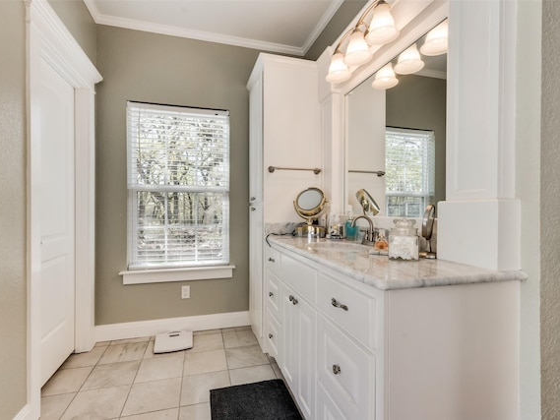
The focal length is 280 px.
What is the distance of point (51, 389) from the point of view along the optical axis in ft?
5.71

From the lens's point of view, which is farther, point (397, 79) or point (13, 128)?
point (397, 79)

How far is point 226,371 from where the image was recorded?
1.92m

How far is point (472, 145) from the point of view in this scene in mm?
1051

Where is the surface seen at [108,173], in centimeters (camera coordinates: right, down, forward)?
(-144, -30, 237)

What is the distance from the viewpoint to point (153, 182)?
2.46 metres

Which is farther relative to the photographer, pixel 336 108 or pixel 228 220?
pixel 228 220

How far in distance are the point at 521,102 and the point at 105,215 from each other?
2.70 m

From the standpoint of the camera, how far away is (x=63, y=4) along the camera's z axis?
175cm

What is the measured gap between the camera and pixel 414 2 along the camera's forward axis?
1348 mm

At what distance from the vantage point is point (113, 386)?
5.79 feet

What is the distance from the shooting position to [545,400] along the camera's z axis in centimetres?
95

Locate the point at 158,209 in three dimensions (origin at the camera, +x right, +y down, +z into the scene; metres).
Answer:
(-1.06, -0.01, 2.48)

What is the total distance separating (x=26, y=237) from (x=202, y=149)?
1.47 metres

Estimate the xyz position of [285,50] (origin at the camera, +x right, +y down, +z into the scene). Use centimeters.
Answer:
(6, -155, 277)

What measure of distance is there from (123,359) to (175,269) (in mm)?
747

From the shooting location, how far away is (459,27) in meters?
1.10

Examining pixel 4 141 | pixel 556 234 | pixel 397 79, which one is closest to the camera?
pixel 556 234

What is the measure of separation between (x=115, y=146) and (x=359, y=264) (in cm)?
226

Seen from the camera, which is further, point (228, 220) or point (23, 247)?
point (228, 220)

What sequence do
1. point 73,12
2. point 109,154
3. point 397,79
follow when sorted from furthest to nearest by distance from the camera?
point 109,154 > point 73,12 > point 397,79

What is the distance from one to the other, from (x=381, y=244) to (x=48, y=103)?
217 cm

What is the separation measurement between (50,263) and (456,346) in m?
2.26
